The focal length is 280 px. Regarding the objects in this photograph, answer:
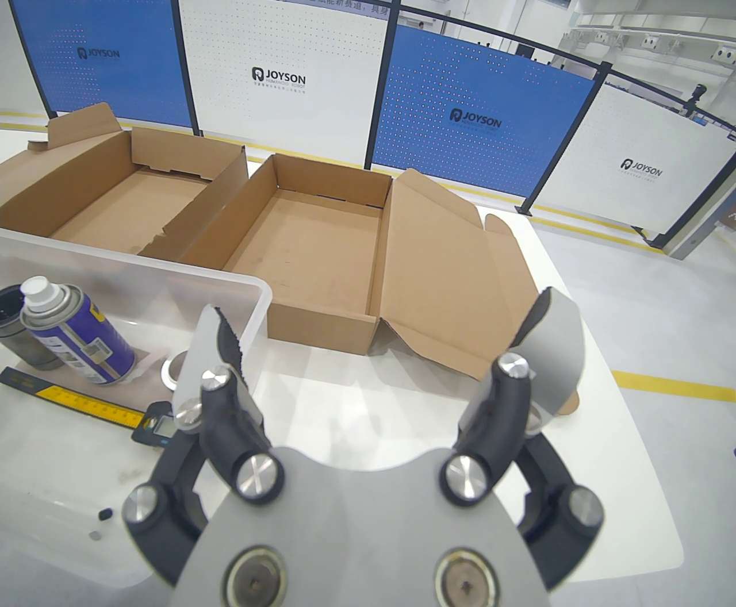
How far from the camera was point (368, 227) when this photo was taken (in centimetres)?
47.2

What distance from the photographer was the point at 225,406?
0.228ft

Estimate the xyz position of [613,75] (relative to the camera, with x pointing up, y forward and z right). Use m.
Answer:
(1.463, 1.687, 1.665)

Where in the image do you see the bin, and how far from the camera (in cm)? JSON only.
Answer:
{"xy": [172, 272], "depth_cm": 23.1}

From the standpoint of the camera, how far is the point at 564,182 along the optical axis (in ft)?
7.315

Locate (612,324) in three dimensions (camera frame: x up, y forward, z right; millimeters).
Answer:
(-191, 1545, 1429)

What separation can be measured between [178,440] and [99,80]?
3432mm

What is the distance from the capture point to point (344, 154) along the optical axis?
2326 mm

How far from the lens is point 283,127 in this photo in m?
2.217

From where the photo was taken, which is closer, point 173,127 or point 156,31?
point 156,31

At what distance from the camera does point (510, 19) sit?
6.946 ft

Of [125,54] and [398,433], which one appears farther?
[125,54]

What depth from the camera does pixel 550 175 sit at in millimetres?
2201

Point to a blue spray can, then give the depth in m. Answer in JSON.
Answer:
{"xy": [68, 334], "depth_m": 0.187}

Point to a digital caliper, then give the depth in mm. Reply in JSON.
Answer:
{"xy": [86, 406], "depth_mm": 220}

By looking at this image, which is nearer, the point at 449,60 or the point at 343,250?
the point at 343,250

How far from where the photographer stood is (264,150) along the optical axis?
235.0 centimetres

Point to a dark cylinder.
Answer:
(14, 334)

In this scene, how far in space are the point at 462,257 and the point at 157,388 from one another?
0.404 m

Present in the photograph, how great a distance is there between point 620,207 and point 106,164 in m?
3.293

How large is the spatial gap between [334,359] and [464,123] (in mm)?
2326

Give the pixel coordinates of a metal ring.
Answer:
(172, 368)
